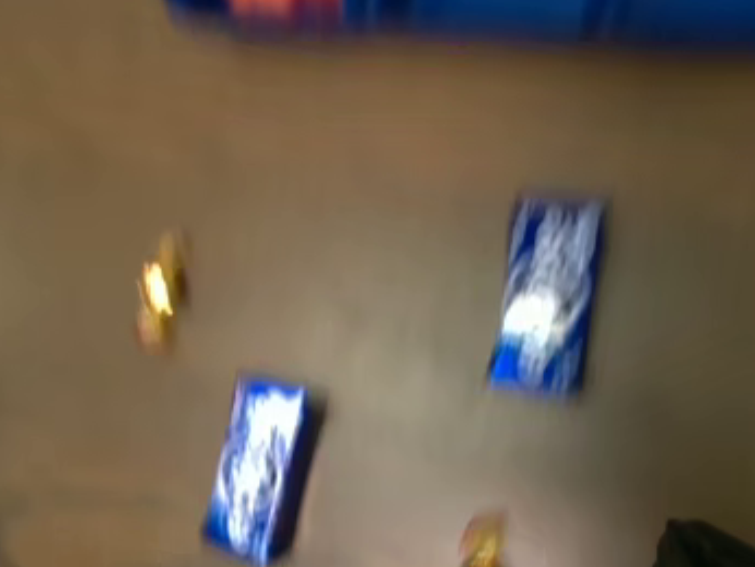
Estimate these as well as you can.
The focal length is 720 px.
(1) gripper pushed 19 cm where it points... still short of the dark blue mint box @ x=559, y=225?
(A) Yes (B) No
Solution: A
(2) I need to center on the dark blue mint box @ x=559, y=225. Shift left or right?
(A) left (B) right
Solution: B
